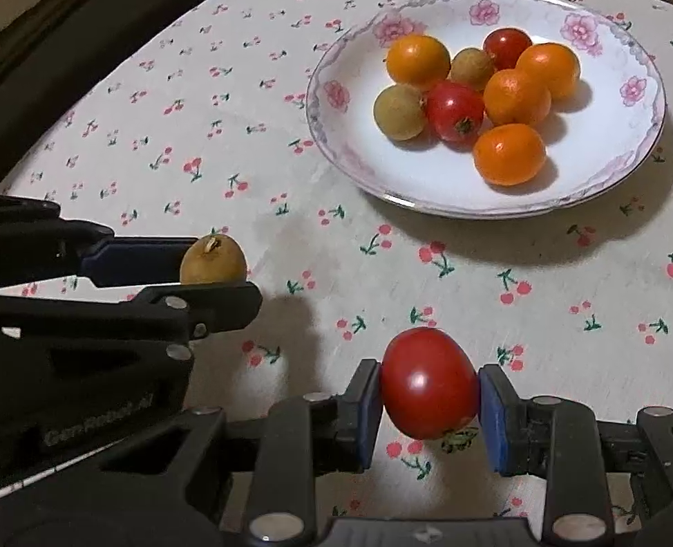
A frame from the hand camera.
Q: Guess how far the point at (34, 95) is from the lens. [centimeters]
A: 38.2 centimeters
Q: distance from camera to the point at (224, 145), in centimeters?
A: 30.8 centimeters
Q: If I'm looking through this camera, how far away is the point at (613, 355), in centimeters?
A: 18.7 centimeters
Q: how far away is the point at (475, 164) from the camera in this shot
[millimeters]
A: 233 millimeters
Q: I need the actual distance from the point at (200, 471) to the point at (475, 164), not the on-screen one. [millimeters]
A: 198 millimeters
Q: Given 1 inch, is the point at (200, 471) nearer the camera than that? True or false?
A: false
